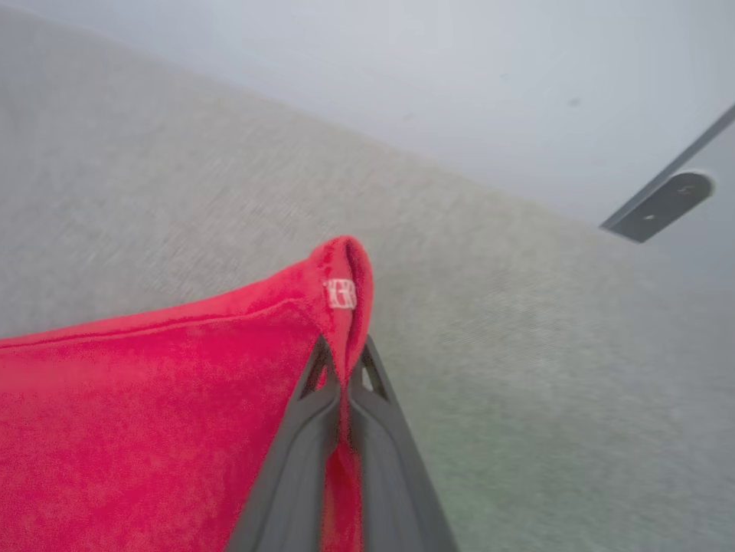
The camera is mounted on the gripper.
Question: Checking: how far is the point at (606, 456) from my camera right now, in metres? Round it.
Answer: 0.17m.

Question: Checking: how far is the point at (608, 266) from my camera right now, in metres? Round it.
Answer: 0.23m.

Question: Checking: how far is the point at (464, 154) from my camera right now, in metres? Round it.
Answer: 0.44m.

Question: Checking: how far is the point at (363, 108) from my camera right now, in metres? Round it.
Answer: 0.43m.

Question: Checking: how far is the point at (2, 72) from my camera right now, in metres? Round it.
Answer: 0.22m.

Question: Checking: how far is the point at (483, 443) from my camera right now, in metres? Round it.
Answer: 0.16m.

